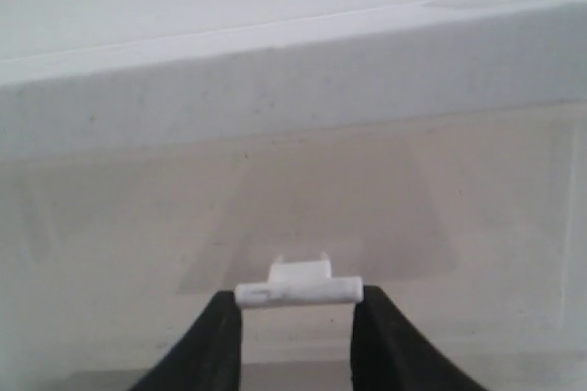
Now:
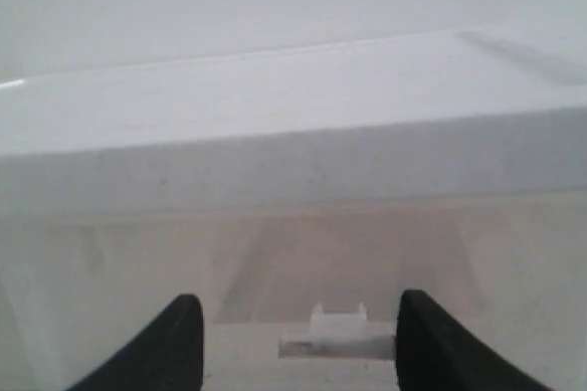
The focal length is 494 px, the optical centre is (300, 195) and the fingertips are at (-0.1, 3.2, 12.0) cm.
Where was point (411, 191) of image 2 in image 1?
[369, 117]
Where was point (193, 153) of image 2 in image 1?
[122, 83]
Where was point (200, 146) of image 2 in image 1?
[129, 74]
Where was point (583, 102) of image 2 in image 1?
[555, 5]
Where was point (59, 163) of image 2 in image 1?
out of view
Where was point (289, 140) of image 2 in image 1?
[230, 62]
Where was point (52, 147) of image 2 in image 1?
out of view
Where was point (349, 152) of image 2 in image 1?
[298, 74]
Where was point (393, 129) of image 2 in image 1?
[346, 44]
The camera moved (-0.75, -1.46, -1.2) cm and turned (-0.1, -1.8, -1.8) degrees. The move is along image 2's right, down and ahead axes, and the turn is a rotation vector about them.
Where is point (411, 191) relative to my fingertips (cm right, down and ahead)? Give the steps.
In image 1: (369, 117)
Lens distortion: small
Without the rotation = (369, 117) rotated by (0.1, 1.8, 1.8) degrees = (387, 118)
Disparity in y = 118 − 191 = -73 px
Pixels from centre = 118 − 195 = -77 px
Depth = (focal length × move down − pixels from centre × move ahead) / disparity = (494 × (-1.46) − (-77) × (-1.2)) / (-73) = (-721.24 − 92.4) / (-73) = -813.64 / (-73) = 11.1 cm
Right of the camera = (x − centre x) × depth / focal length = (411 − 300) × 11.1 / 494 = 2.5 cm
Down from the camera = (y − centre y) × depth / focal length = (191 − 195) × 11.1 / 494 = -0.1 cm
Offset = (right, down, depth) − fingertips = (2.5, -0.1, 11.1) − (-0.1, 3.2, 12.0) = (2.6, -3.3, -0.9) cm
Between the fingers? no
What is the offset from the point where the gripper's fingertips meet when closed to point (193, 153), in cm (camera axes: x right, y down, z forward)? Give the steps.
In image 1: (122, 83)
Lens distortion: small
Without the rotation = (122, 83) rotated by (0.1, 1.8, 1.8) degrees = (143, 78)
Disparity in y = 78 − 153 = -75 px
Pixels from centre = 78 − 195 = -117 px
Depth = (focal length × move down − pixels from centre × move ahead) / disparity = (494 × (-1.46) − (-117) × (-1.2)) / (-75) = (-721.24 − 140.4) / (-75) = -861.64 / (-75) = 11.5 cm
Right of the camera = (x − centre x) × depth / focal length = (193 − 300) × 11.5 / 494 = -2.5 cm
Down from the camera = (y − centre y) × depth / focal length = (153 − 195) × 11.5 / 494 = -1.0 cm
Offset = (right, down, depth) − fingertips = (-2.5, -1.0, 11.5) − (-0.1, 3.2, 12.0) = (-2.4, -4.2, -0.5) cm
Between the fingers? no
